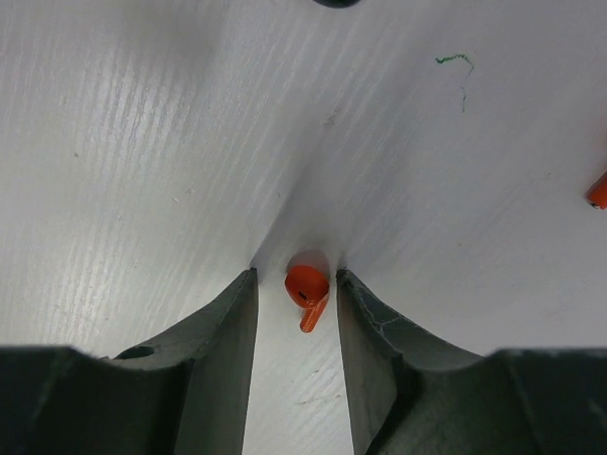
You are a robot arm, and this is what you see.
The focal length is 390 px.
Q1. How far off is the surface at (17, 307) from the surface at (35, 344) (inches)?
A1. 0.9 inches.

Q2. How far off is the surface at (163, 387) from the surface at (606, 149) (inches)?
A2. 5.6 inches.

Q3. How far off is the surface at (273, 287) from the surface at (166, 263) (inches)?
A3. 1.6 inches.

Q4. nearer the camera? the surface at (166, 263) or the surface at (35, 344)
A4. The surface at (166, 263).

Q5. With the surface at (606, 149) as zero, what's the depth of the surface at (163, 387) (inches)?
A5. -3.0 inches.

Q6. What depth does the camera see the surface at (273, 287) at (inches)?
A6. 6.1 inches.

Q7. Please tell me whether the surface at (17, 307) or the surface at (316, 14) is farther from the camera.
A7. The surface at (17, 307).

